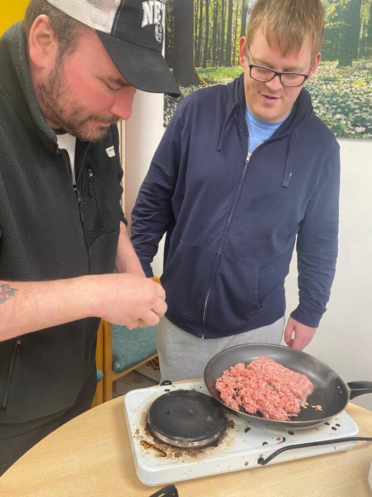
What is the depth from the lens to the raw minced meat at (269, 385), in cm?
100.0
